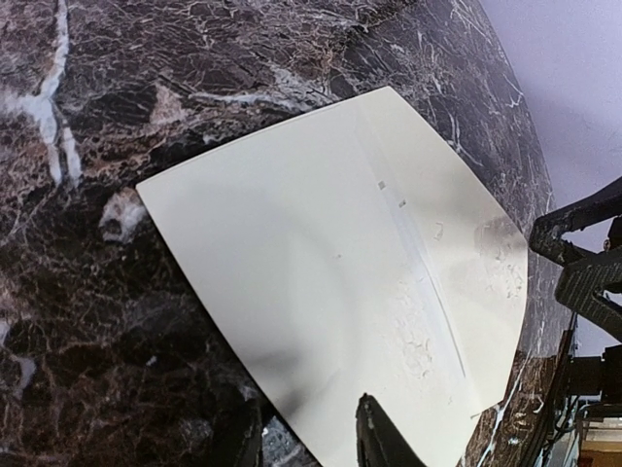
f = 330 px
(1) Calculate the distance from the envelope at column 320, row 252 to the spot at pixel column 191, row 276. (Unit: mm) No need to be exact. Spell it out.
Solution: forty-seven millimetres
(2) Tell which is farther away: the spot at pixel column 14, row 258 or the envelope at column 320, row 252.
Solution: the envelope at column 320, row 252
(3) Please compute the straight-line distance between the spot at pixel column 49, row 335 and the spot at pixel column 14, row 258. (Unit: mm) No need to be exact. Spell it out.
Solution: twenty-one millimetres
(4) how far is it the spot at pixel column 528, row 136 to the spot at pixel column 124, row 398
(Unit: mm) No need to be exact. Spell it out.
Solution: five hundred thirty-two millimetres
